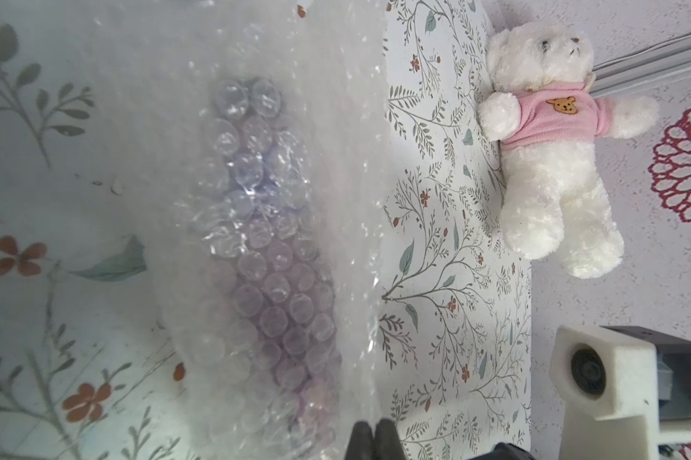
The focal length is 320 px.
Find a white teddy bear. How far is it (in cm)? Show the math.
Position in the image: (544, 117)
Edges: (528, 258), (583, 37)
Size in pixels = sqrt((583 - 528)^2 + (258 - 37)^2) = 228 px
Physical size: about 26.6 cm
Distance from the camera = focal length * physical size / size in pixels = 320 * 26.6 / 228 = 37.3 cm
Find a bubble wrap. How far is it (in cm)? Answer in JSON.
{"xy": [243, 111], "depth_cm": 12.0}
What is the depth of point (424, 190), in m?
0.281
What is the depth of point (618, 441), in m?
0.124
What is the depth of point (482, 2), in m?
0.458
